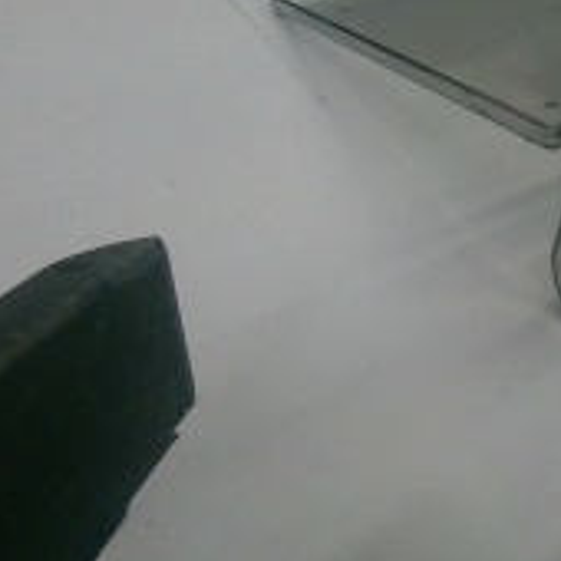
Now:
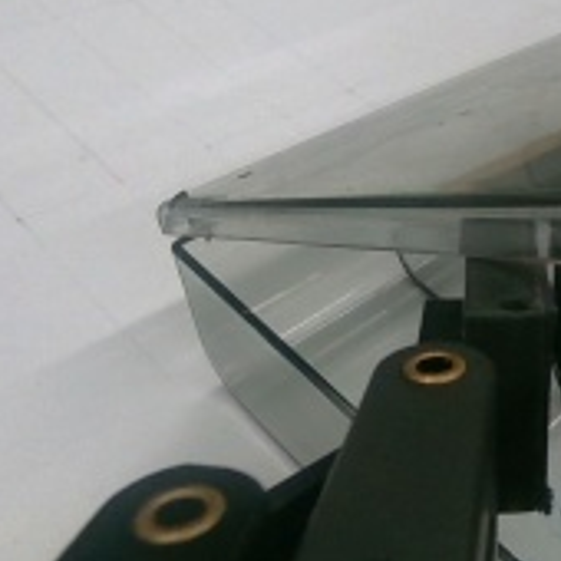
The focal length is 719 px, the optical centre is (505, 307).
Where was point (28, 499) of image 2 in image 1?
[383, 399]
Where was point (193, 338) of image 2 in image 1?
[516, 248]
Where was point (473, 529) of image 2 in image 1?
on the gripper
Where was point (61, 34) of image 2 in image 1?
out of view
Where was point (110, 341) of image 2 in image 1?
[434, 241]
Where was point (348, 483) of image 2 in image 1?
on the gripper
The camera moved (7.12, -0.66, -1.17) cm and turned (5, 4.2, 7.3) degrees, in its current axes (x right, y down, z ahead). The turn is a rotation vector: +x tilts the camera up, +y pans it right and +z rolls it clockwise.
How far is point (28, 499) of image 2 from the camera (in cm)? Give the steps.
Same point in image 1: (383, 399)
Lens distortion: too large to triangulate
Estimated depth ≈ 15.4 cm
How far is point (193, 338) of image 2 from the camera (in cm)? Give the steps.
Same point in image 1: (516, 248)
Lens distortion: small
Corrected for the turn = (516, 248) rotated by (-5, -4.2, -7.3) degrees = (460, 313)
Shift in x = 460 - 193 = 267 px
Pixels from centre = 460 - 505 = -45 px
Depth = (focal length × move right - pixels from centre × move ahead) / shift = (719 × 7.12 - (-45) × (-1.17)) / 267 = (5119.28 - 52.65) / 267 = 5066.63 / 267 = 19.0 cm
